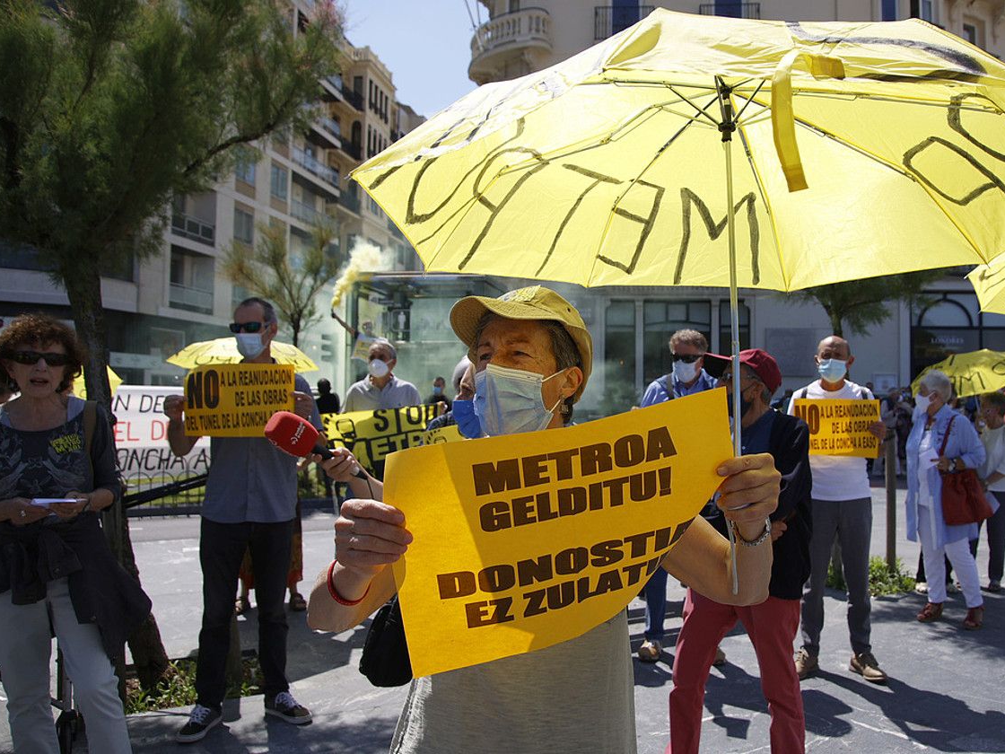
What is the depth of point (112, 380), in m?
6.291
